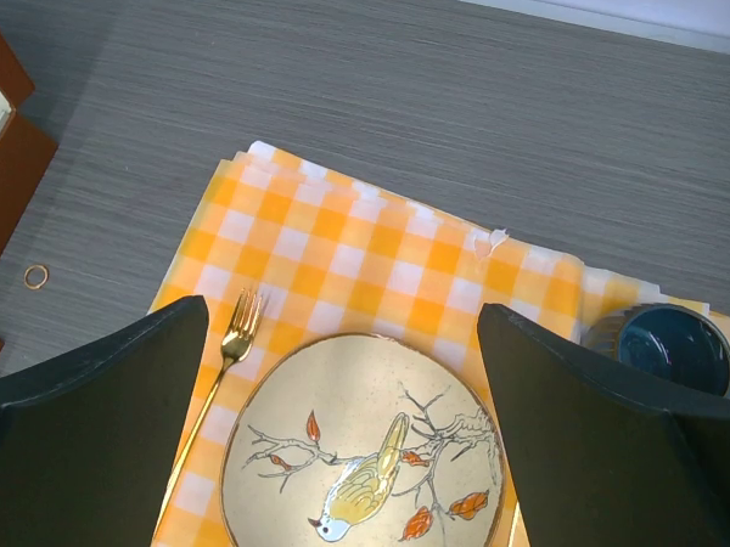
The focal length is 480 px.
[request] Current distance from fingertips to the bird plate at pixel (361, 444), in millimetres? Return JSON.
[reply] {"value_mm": 238}
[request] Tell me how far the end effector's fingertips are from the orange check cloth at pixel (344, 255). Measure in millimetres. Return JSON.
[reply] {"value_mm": 253}
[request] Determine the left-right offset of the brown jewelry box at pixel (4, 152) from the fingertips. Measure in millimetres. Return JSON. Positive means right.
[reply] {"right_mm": -291}
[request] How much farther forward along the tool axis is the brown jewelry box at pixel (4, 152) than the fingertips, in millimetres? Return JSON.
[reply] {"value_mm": 241}
